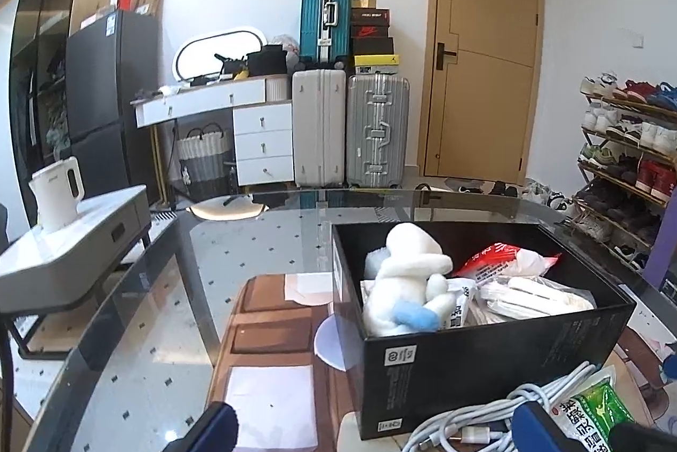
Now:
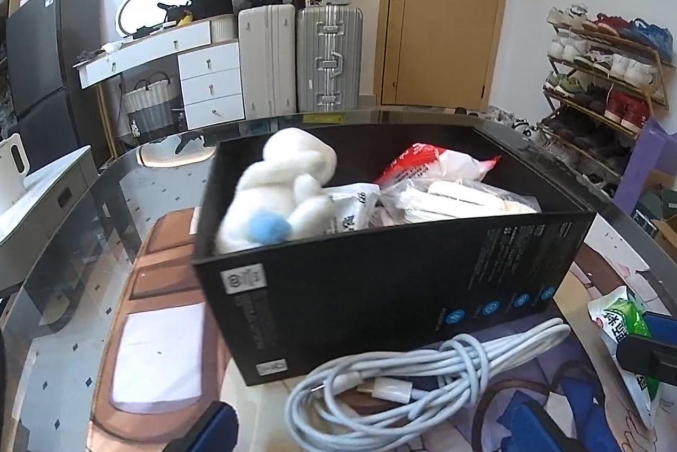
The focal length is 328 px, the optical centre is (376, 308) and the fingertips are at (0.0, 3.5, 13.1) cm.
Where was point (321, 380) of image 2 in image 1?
[434, 431]
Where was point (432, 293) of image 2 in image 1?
[518, 370]
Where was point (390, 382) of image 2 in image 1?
[472, 429]
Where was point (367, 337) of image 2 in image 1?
[466, 400]
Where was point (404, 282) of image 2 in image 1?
[502, 361]
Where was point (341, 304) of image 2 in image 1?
[457, 377]
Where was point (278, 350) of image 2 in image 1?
[401, 411]
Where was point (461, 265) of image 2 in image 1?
[541, 349]
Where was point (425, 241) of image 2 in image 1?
[521, 332]
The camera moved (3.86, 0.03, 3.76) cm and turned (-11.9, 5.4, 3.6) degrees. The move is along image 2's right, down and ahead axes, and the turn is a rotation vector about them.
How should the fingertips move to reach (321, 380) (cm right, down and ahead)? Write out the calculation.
Same point in image 1: (434, 431)
Lens distortion: small
Corrected for the turn = (434, 431) rotated by (11.9, -5.4, -3.6) degrees = (405, 354)
Shift in x = 405 - 321 = 84 px
Pixels from centre = 405 - 376 = 29 px
Depth = (focal length · move right - pixels from centre · move ahead) / shift = (328 · 3.86 - 29 · 3.76) / 84 = (1266.08 - 109.04) / 84 = 1157.04 / 84 = 13.8 cm
Right of the camera = (x - centre x) · depth / focal length = (321 - 376) · 13.8 / 328 = -2.3 cm
Down from the camera = (y - centre y) · depth / focal length = (380 - 308) · 13.8 / 328 = 3.0 cm
Offset = (right, down, depth) - fingertips = (-2.3, 3.0, 13.8) - (0.0, 3.5, 13.1) = (-2.3, -0.5, 0.7) cm
Between the fingers? maybe
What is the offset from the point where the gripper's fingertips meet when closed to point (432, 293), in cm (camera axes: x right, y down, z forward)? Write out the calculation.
Same point in image 1: (518, 370)
Lens distortion: too large to triangulate
Depth by eye ≈ 13.4 cm
Right of the camera = (x - centre x) · depth / focal length = (432 - 376) · 13.4 / 328 = 2.3 cm
Down from the camera = (y - centre y) · depth / focal length = (293 - 308) · 13.4 / 328 = -0.6 cm
Offset = (right, down, depth) - fingertips = (2.3, -0.6, 13.4) - (0.0, 3.5, 13.1) = (2.3, -4.1, 0.3) cm
Between the fingers? no
